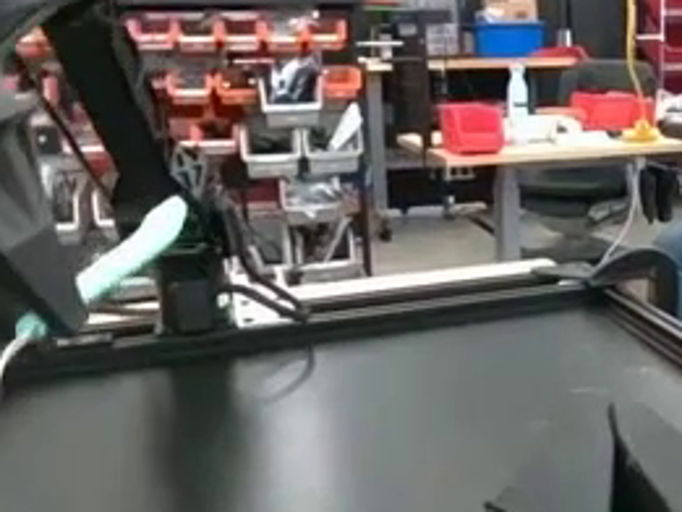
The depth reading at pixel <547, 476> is 7.8 centimeters.
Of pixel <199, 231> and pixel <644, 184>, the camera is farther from pixel <644, 184>.
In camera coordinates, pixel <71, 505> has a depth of 52.1 centimeters.
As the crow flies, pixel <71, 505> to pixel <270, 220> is 191.4 centimeters.
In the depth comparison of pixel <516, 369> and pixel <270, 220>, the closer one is pixel <516, 369>.
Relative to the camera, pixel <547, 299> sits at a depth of 78.8 centimeters.
